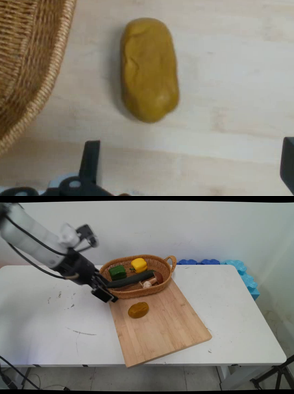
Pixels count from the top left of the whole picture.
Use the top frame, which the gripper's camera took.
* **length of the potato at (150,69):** 92 millimeters
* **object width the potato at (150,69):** 48 millimeters
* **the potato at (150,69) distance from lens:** 345 millimeters
